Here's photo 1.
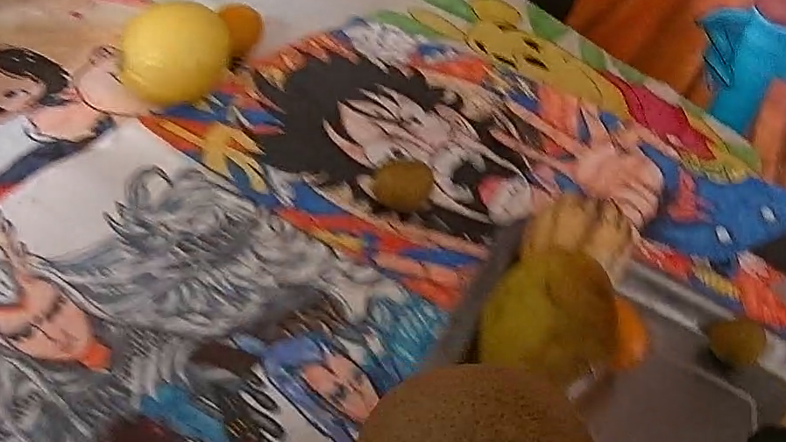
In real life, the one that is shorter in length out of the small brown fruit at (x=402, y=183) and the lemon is the small brown fruit.
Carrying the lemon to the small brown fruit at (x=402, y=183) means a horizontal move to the right in the frame.
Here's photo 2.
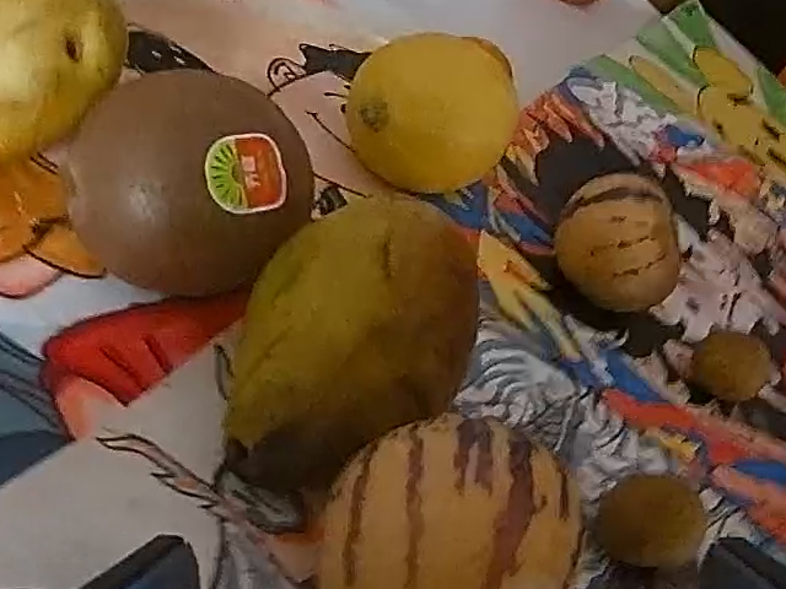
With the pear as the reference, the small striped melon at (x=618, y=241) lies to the right in the picture.
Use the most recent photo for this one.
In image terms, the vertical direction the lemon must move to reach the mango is down.
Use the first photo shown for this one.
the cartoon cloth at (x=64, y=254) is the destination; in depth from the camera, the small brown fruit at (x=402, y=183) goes closer
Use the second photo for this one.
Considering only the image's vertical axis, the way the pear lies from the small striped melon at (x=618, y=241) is up.
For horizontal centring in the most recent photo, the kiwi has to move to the right.
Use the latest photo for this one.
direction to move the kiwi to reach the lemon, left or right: right
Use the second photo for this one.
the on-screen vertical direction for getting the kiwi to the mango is down
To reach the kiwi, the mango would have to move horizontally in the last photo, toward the left.
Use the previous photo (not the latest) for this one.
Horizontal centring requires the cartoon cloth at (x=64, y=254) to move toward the right.
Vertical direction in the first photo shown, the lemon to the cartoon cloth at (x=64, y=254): down.
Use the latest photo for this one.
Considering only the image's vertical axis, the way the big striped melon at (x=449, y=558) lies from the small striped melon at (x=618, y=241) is down.
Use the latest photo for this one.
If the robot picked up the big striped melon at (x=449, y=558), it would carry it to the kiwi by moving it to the left in the frame.
